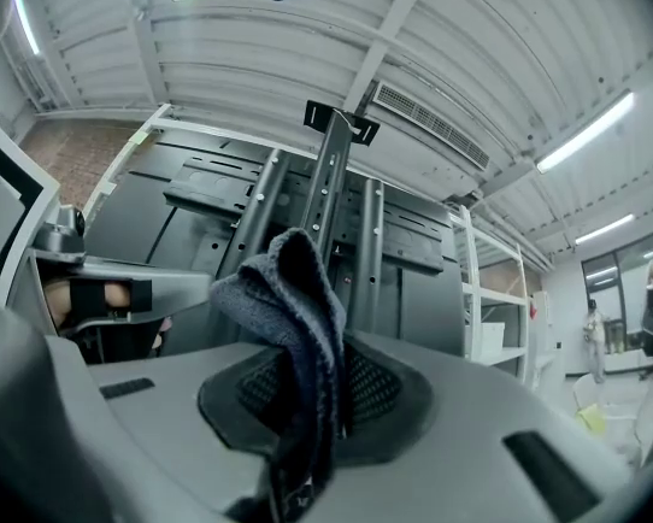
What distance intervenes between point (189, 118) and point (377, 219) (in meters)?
2.260

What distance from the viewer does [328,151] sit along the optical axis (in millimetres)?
404

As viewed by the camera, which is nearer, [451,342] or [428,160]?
[451,342]

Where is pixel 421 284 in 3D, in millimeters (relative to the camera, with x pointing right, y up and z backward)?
(259, -68, -474)

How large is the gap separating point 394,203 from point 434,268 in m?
0.264

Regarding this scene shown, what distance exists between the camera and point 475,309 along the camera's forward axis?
862 mm

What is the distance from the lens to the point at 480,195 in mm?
1595

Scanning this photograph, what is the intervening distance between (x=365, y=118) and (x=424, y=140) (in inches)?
43.75

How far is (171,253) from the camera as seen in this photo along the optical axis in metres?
0.329

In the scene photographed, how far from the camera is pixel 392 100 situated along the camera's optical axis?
3.173 feet

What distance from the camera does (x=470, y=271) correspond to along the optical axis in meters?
0.930

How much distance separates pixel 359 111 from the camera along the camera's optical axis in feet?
3.942

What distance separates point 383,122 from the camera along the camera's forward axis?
1122mm

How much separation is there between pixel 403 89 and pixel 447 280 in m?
1.529

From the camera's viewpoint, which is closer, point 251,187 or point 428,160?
point 251,187

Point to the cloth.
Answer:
(293, 300)

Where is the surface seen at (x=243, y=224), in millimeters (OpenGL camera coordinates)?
(-130, 57, -268)

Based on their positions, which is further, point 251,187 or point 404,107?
point 404,107
